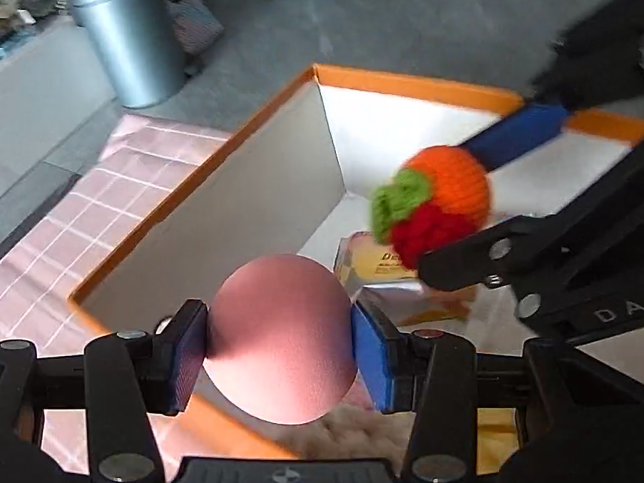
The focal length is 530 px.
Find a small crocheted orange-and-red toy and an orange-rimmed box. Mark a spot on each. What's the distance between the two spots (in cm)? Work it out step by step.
Small crocheted orange-and-red toy: at (438, 200), depth: about 18.5 cm
Orange-rimmed box: at (292, 181), depth: about 33.2 cm
Offset in the image plane: about 5.1 cm
Depth offset = 33.2 - 18.5 = 14.7 cm
Total distance = sqrt(offset in the image plane^2 + depth offset^2) = sqrt(5.1^2 + 14.7^2) = 15.6 cm
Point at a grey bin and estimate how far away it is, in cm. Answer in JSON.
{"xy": [118, 4], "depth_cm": 131.7}
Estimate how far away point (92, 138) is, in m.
1.476
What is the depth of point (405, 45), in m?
1.410
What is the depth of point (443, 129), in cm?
29.5
